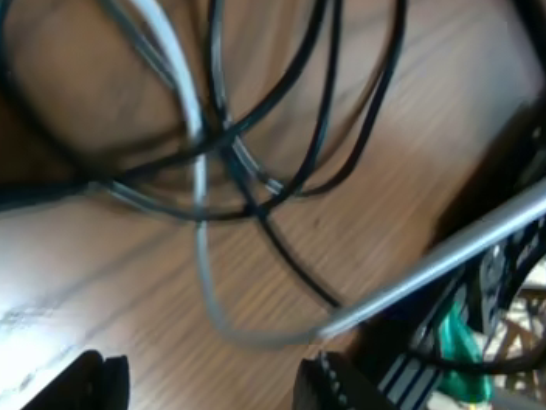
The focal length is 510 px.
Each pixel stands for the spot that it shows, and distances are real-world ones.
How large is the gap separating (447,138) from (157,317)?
213 mm

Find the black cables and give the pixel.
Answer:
[219, 16]

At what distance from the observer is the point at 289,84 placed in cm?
18.9

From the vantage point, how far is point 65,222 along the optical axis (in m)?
0.130

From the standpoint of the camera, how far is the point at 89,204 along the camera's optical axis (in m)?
0.134

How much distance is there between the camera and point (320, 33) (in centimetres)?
19.9

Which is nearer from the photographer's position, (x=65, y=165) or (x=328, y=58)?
(x=65, y=165)

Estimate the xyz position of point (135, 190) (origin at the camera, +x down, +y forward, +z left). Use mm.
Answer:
(-4, 145, 41)

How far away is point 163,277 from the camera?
15.9 centimetres

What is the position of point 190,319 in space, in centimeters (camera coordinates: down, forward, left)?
(3.9, 17.2, 2.9)

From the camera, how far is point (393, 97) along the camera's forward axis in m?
0.250

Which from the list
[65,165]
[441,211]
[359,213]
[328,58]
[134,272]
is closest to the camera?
[65,165]

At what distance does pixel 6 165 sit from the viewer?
11.5cm

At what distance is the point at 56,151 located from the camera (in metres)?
0.124

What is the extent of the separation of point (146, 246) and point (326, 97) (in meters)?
0.100

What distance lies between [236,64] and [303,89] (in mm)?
37

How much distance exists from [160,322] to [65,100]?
0.253 ft

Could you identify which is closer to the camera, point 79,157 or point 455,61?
point 79,157
